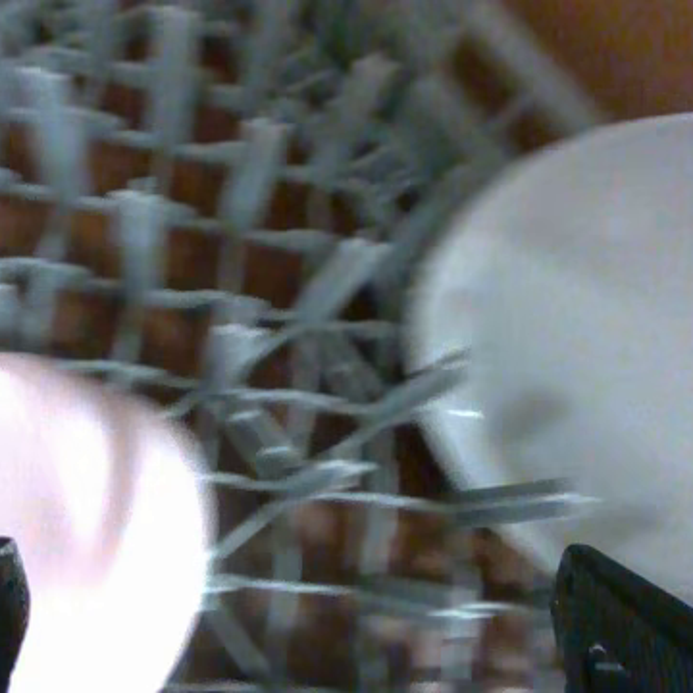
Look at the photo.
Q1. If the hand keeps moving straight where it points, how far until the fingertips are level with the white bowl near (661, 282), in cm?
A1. 17.0 centimetres

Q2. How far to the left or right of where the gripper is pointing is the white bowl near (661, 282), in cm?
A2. right: 15.4 centimetres

